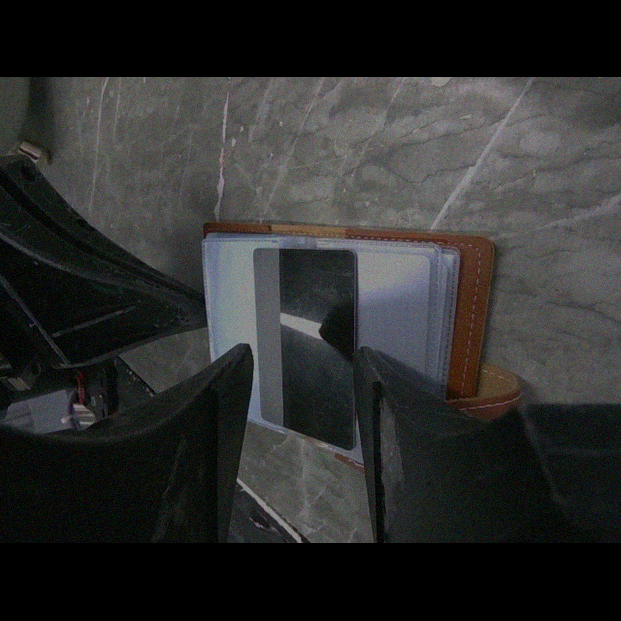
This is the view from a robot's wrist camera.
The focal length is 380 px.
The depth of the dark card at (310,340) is 6.5 inches.
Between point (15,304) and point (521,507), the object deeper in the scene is point (15,304).
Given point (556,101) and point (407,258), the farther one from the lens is point (407,258).
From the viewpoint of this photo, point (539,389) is 4.6 inches away.
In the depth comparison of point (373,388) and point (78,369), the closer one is point (373,388).
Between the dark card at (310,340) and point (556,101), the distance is 4.6 inches.
